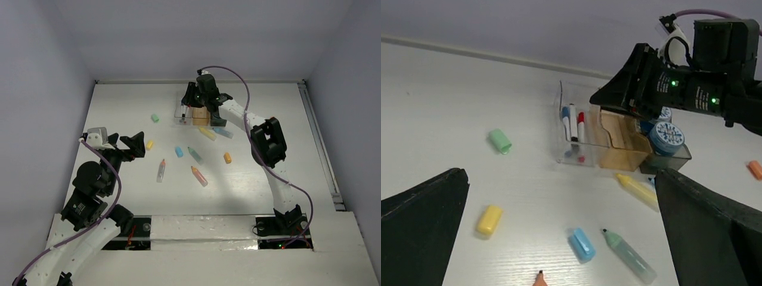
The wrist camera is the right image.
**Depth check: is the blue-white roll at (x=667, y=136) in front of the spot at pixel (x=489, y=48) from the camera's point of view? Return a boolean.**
true

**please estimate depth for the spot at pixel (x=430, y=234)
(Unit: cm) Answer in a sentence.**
Seen from the camera, the spot at pixel (x=430, y=234) lies at a depth of 11.4 centimeters.

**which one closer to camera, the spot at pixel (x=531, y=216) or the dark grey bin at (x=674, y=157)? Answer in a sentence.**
Of the spot at pixel (x=531, y=216) and the dark grey bin at (x=674, y=157), nearest the camera position is the spot at pixel (x=531, y=216).

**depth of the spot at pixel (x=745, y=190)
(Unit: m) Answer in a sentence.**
The camera is separated from the spot at pixel (x=745, y=190) by 0.675 meters.

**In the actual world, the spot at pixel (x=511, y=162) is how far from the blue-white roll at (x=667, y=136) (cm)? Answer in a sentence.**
Measured in 3D, the distance from the spot at pixel (x=511, y=162) to the blue-white roll at (x=667, y=136) is 28.7 centimeters.

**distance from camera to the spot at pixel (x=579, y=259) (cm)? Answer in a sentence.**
The depth of the spot at pixel (x=579, y=259) is 46.2 centimeters.

